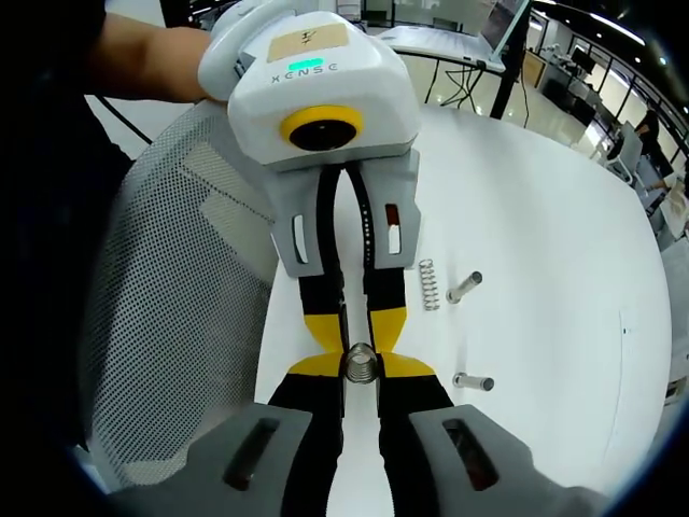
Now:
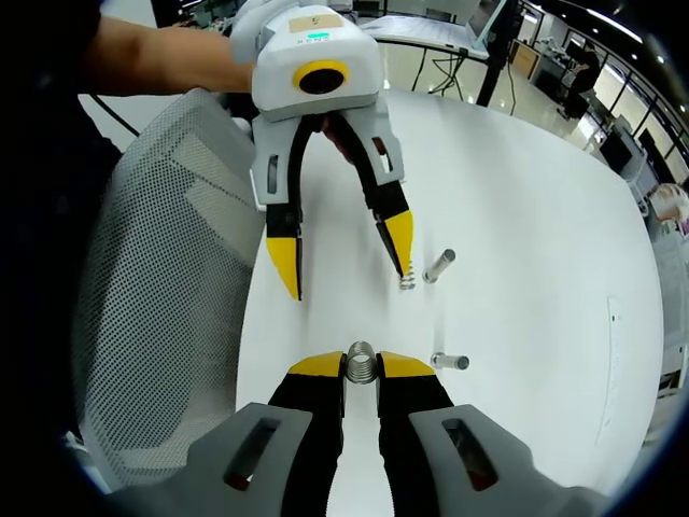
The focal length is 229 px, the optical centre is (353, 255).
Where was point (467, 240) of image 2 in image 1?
[488, 259]
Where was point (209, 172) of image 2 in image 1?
[223, 183]
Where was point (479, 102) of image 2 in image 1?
[493, 115]
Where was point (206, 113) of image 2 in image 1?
[219, 123]
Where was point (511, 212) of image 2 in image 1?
[529, 230]
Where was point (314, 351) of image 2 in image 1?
hidden
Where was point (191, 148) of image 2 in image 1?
[204, 157]
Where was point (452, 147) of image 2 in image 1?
[471, 163]
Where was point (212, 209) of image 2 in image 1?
[228, 222]
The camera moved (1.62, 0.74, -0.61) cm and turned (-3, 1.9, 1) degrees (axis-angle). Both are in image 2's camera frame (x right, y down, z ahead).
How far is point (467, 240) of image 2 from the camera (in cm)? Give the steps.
Match in image 1: (488, 259)
Lens distortion: too large to triangulate
Depth by eye ≈ 24.8 cm
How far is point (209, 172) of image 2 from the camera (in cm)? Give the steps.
Match in image 1: (223, 183)
Lens distortion: too large to triangulate
Depth by eye ≈ 21.2 cm
